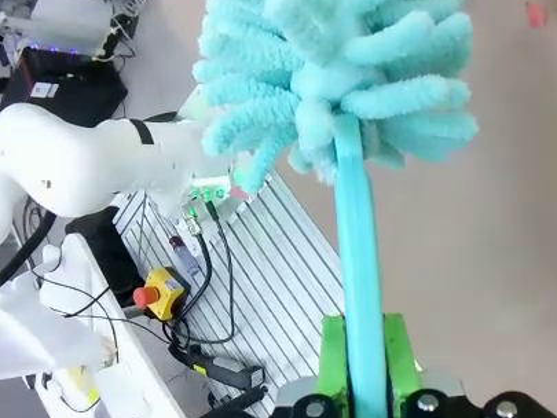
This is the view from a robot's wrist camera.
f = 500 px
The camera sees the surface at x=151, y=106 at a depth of 82 inches.
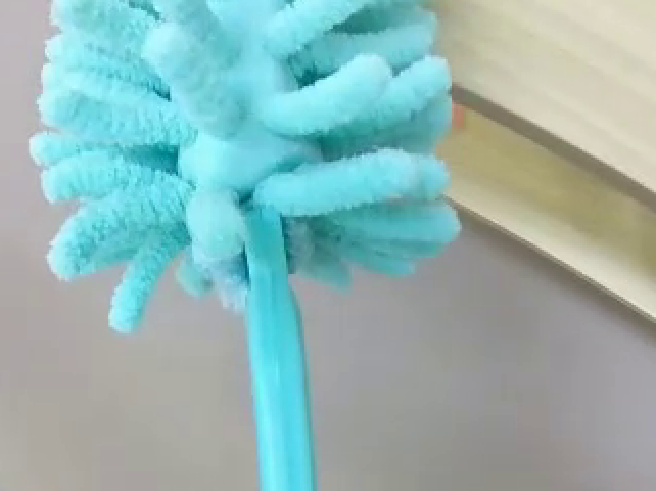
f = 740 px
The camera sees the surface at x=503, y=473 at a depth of 19 inches.
